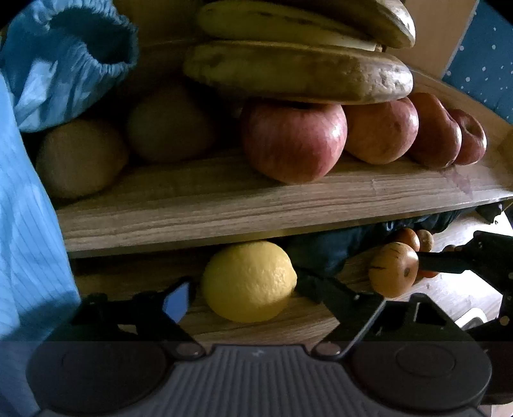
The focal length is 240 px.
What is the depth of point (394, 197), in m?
0.159
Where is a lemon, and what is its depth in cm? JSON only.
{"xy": [248, 283], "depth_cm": 13.7}
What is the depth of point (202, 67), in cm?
9.7
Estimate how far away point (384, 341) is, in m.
0.058
